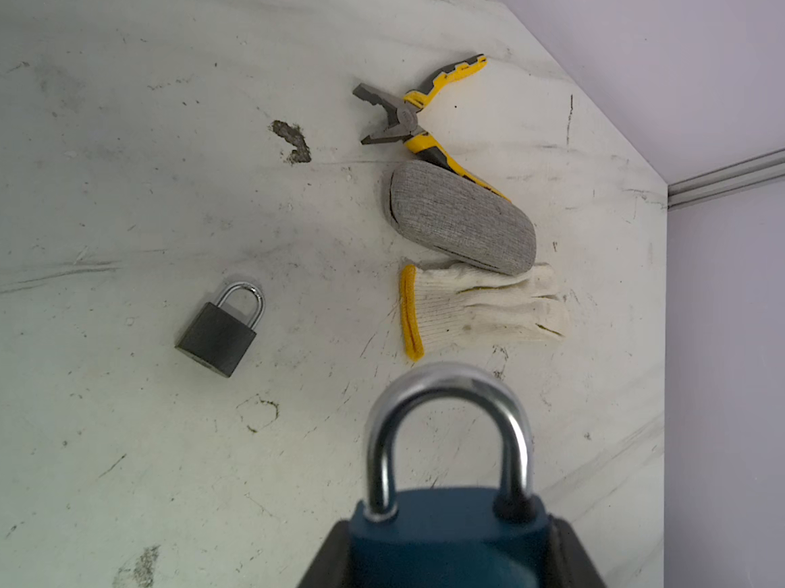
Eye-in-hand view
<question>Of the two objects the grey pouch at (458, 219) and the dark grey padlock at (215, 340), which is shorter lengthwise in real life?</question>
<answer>The dark grey padlock.</answer>
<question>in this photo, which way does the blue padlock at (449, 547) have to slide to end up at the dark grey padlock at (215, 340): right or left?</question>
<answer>Left.</answer>
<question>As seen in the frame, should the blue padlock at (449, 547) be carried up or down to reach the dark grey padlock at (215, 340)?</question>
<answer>Up.</answer>
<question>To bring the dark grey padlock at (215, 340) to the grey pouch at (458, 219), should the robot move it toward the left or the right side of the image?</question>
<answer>Right.</answer>
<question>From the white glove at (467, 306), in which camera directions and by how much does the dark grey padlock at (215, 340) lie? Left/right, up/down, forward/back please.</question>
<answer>Left 14.4 cm; down 1.3 cm; back 13.1 cm.</answer>
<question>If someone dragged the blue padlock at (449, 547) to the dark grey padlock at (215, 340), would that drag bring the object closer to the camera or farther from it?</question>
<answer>Farther.</answer>
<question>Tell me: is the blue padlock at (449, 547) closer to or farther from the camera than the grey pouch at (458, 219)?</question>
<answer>Closer.</answer>
